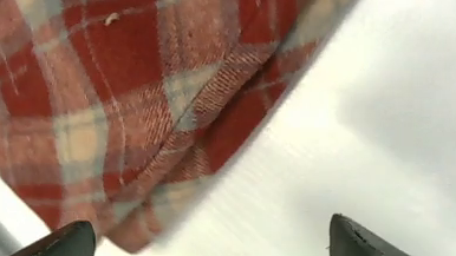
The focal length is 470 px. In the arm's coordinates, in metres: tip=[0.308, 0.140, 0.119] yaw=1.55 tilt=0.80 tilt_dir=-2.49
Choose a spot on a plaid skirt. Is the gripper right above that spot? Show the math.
Plaid skirt: pixel (142, 35)
Spot straight below the gripper: (321, 161)
Error right in the picture ~ -0.083 m
Error up in the picture ~ 0.060 m
Picture right, in the arm's axes = (cos(yaw), sin(yaw)) = (cos(1.55), sin(1.55)) = (0.021, 1.000)
Picture up, in the arm's axes = (-sin(yaw), cos(yaw)) = (-1.000, 0.021)
Move = error right * picture right + error up * picture up = -0.083 * (0.021, 1.000) + 0.060 * (-1.000, 0.021) = (-0.062, -0.082) m
New position = tip + move = (0.308, 0.140) + (-0.062, -0.082) = (0.246, 0.058) m
Length of the move = sqrt((-0.062)**2 + (-0.082)**2) = 0.103 m
Lined up (within 0.02 m)? 0.103 >= 0.02, so no
